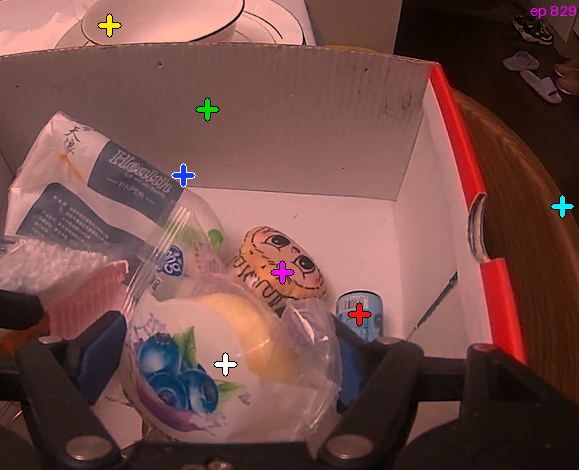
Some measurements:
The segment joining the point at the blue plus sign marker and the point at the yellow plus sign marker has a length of 5.1 in.
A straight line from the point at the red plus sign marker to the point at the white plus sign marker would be 4.5 in long.
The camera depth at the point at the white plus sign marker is 4.4 in.
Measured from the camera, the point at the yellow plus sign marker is 10.9 in away.
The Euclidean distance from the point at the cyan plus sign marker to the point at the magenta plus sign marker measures 7.6 in.
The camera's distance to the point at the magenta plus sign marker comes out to 8.6 in.
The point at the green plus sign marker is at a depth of 9.2 in.
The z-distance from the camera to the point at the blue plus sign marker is 10.8 in.
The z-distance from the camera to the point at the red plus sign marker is 8.4 in.
